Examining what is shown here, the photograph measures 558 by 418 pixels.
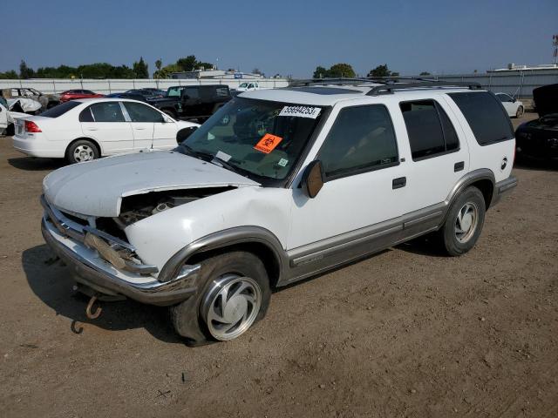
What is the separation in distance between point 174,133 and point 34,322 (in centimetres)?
761

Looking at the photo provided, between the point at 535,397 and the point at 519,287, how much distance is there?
1.78m

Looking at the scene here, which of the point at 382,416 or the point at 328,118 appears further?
the point at 328,118

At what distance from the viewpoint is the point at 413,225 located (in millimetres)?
4469

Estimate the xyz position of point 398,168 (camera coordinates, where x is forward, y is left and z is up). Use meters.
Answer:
(4.14, -1.10, 0.37)

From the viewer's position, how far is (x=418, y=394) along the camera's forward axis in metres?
2.98

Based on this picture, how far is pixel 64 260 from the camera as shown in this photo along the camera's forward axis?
3287 mm

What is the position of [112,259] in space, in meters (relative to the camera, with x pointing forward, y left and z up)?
(2.94, 1.09, -0.33)

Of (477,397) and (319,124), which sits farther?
(319,124)

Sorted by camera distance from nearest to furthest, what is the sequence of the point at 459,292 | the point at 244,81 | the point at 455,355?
the point at 455,355, the point at 459,292, the point at 244,81

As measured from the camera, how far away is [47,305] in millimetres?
3969

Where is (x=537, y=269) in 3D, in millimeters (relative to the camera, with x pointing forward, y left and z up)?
(4930, -2843, -667)

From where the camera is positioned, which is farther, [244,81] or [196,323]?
[244,81]

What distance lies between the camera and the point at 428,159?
441 cm

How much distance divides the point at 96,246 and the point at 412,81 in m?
4.24

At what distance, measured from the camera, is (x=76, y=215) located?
3264mm

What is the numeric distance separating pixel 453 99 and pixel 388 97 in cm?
113

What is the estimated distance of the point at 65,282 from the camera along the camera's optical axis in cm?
435

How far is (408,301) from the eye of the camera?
4230 mm

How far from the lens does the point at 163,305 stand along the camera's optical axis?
9.75 feet

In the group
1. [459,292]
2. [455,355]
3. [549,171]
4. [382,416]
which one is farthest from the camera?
[549,171]

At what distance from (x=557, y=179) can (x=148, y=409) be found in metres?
9.56

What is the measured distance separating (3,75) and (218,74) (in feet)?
117
